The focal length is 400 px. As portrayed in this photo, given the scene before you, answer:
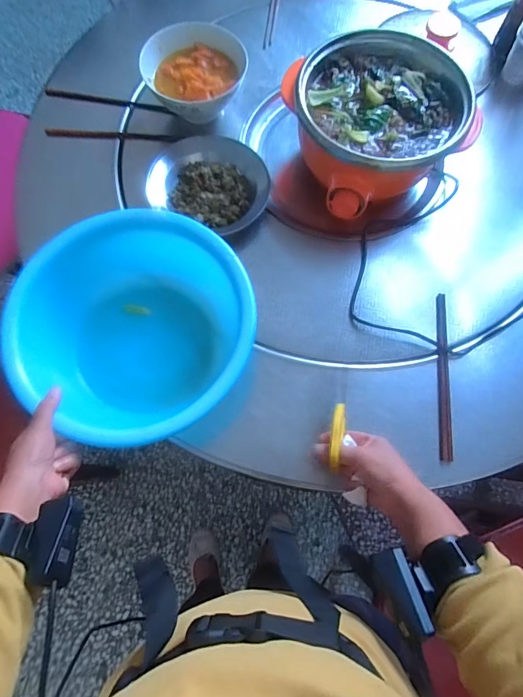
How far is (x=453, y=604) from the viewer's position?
0.329 meters

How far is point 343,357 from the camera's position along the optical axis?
0.581 metres

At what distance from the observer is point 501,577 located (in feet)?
1.045

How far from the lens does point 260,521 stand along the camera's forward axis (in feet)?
3.908

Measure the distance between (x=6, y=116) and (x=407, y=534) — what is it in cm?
124.2

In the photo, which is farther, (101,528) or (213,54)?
(101,528)

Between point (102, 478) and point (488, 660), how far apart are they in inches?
44.70

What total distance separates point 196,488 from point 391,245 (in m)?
0.911

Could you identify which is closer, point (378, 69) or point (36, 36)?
point (378, 69)

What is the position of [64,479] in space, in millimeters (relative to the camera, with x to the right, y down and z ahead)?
(-220, 147, 449)

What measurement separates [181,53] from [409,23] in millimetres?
443

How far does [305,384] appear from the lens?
22.76 inches

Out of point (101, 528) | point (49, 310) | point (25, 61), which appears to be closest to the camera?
point (49, 310)

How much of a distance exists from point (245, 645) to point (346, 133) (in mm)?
638

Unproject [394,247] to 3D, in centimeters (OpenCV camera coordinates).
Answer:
(21.7, -16.6, 65.7)

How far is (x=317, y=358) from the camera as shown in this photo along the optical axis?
58.1cm

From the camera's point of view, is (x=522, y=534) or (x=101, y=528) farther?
(x=101, y=528)

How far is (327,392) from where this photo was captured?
574 mm

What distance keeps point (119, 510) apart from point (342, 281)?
0.988m

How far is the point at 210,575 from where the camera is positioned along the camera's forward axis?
3.581 feet

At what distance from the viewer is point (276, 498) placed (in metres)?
1.209

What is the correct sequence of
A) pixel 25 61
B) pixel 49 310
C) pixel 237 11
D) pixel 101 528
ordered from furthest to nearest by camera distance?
pixel 25 61
pixel 101 528
pixel 237 11
pixel 49 310

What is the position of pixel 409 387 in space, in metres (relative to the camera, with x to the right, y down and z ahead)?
(0.211, 0.056, 0.570)
